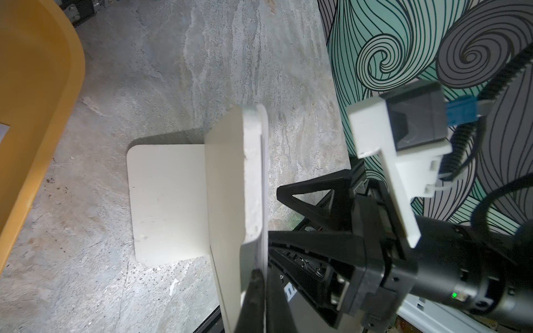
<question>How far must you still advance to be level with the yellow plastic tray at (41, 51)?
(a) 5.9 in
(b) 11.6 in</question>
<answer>a</answer>
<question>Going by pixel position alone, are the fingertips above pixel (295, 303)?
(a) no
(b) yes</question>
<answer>b</answer>
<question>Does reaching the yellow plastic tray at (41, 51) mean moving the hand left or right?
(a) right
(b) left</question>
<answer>b</answer>
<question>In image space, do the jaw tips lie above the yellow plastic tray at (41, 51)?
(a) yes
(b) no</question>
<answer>b</answer>
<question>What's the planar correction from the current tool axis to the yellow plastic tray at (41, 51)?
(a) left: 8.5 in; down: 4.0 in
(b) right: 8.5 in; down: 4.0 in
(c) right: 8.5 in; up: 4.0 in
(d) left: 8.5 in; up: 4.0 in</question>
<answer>d</answer>
